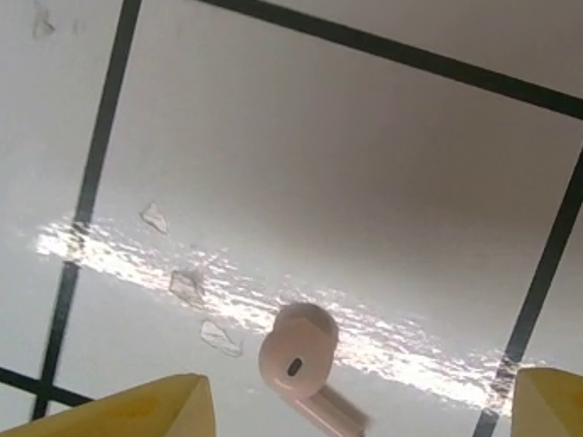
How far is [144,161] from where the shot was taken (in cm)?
14.8

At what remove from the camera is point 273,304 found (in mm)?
151

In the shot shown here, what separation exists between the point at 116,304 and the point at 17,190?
0.034 metres

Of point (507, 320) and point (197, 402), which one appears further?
point (507, 320)

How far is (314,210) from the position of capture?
0.144 m

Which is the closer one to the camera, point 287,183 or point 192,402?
point 192,402

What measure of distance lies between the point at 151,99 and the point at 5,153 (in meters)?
0.037

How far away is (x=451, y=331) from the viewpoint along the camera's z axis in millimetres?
145

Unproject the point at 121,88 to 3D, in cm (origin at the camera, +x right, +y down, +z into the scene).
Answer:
(-3.6, -2.8, 14.5)

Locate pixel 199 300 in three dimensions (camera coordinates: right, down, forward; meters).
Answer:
(-0.020, 0.018, 0.155)

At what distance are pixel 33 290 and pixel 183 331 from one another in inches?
1.44

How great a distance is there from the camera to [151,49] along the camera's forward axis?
14.1cm

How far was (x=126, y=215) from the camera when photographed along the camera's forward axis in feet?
0.500

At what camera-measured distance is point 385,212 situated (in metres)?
0.141

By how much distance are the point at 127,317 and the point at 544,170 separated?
0.098 m

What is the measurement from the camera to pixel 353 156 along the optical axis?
0.139 m

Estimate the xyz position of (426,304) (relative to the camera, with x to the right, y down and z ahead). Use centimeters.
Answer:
(2.9, 1.8, 14.5)

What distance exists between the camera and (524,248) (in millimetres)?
138

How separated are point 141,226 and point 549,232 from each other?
0.088m

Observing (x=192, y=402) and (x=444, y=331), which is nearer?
(x=192, y=402)

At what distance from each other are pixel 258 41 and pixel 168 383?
0.076 metres
